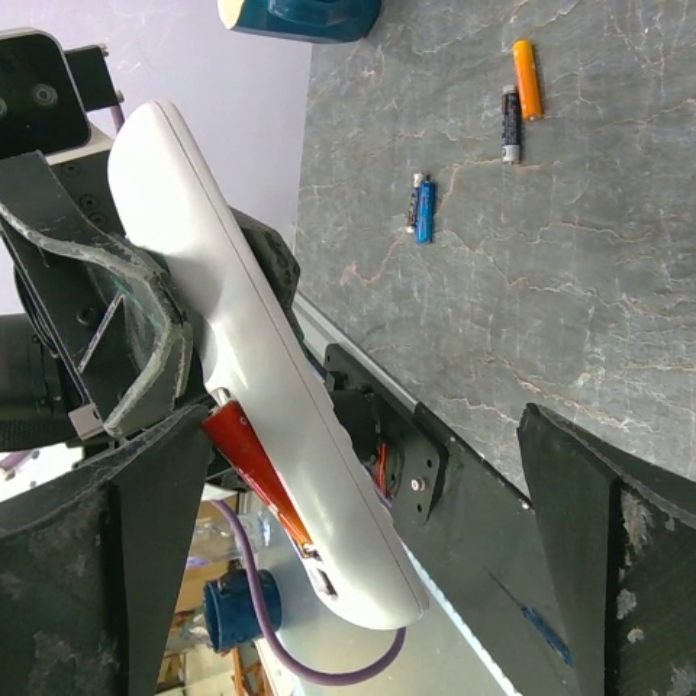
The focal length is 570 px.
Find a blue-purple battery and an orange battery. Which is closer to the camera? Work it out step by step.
Blue-purple battery: at (427, 189), depth ≈ 39.5 cm
Orange battery: at (524, 57), depth ≈ 30.5 cm
Depths: 30.5 < 39.5
Closer: orange battery
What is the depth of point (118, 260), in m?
0.13
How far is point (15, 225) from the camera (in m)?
0.17
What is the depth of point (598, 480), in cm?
10.0
